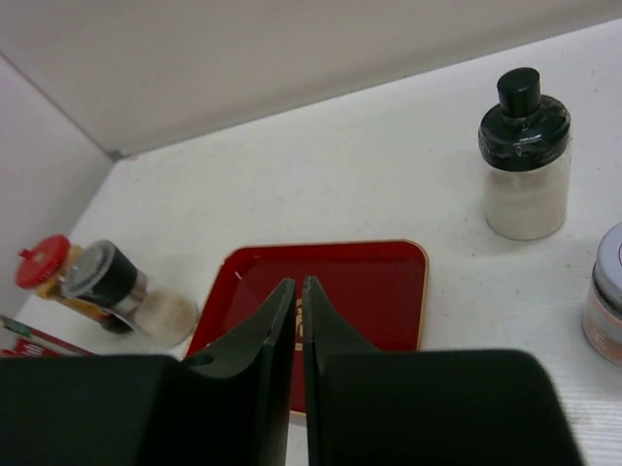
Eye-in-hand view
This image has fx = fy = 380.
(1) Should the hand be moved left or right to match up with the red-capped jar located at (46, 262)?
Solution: left
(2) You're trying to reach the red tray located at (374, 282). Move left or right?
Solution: right
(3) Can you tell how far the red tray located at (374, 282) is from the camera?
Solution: about 36.7 cm
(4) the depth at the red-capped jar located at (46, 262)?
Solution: about 39.0 cm
